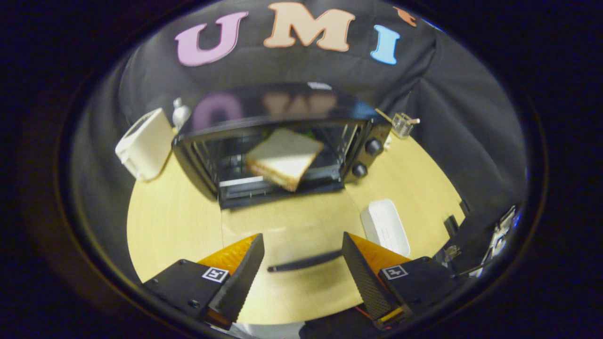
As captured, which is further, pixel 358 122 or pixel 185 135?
pixel 358 122

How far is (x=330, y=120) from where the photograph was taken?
0.19 meters

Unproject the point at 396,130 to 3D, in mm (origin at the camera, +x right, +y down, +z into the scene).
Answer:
(386, -219, 544)

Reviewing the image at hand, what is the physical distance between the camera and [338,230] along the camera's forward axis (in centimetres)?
27.9

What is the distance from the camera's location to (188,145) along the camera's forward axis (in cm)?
14.8

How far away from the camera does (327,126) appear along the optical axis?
0.655 ft

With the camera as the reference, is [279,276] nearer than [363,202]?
Yes

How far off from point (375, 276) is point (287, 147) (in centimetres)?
25.6

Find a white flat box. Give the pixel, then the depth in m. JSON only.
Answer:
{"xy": [385, 226], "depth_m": 0.254}

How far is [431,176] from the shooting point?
419 millimetres

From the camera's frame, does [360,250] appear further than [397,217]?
No

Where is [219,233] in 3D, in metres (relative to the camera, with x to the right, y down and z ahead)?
(-0.166, 0.128, 0.247)

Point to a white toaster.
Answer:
(143, 143)

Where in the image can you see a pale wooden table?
[169,226]

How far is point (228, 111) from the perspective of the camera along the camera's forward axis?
18.0cm

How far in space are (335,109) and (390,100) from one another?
0.75 metres

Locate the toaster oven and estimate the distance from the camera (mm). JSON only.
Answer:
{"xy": [270, 108], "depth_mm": 192}

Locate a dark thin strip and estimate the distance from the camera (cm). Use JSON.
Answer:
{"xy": [304, 262], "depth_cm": 22.3}

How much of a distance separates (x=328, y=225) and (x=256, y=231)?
0.14 meters

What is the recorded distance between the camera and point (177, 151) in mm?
144

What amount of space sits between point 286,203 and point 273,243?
100mm

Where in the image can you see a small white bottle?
(180, 113)

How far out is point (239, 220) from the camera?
273 mm
